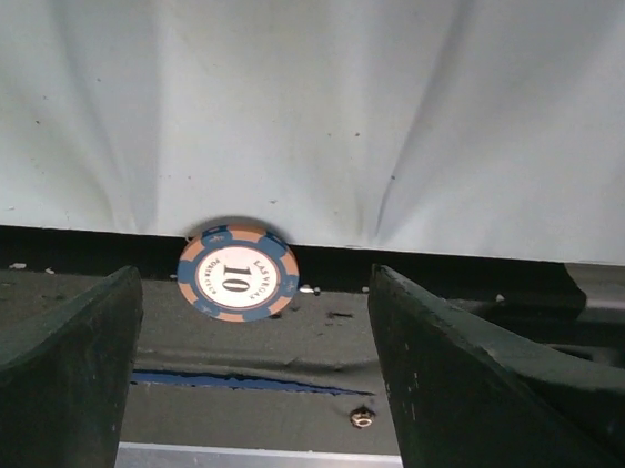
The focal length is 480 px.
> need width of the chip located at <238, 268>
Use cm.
approx. 4.0 centimeters
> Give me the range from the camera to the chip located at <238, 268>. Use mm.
approx. 157 millimeters
